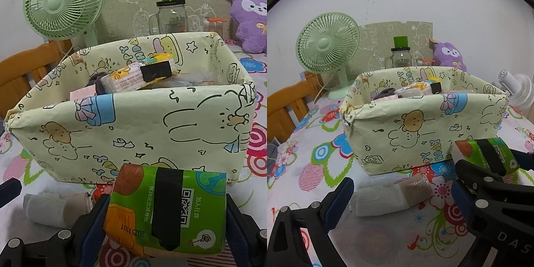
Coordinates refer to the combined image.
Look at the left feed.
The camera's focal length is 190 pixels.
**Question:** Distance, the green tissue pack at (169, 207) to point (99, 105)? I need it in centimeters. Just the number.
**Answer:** 7.2

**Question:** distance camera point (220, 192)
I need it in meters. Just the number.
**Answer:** 0.093

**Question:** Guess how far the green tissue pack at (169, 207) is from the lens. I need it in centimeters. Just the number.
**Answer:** 9.8

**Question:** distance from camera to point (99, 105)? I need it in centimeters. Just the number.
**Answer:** 10.7

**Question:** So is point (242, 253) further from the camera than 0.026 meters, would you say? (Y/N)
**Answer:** Y.

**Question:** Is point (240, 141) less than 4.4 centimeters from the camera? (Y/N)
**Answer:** N.

